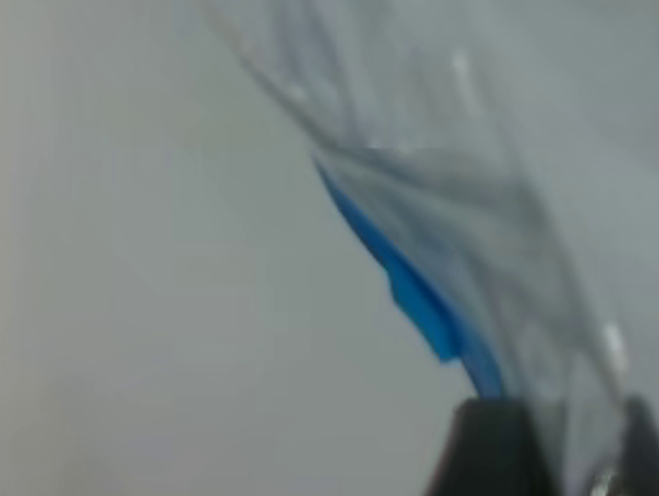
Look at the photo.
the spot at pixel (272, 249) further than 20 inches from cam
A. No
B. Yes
A
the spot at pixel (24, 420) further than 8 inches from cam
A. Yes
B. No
A
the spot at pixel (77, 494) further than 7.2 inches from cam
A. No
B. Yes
B
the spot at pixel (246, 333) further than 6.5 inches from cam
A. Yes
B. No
A
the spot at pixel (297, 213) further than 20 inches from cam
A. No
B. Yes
A
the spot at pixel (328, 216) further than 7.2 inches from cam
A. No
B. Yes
B
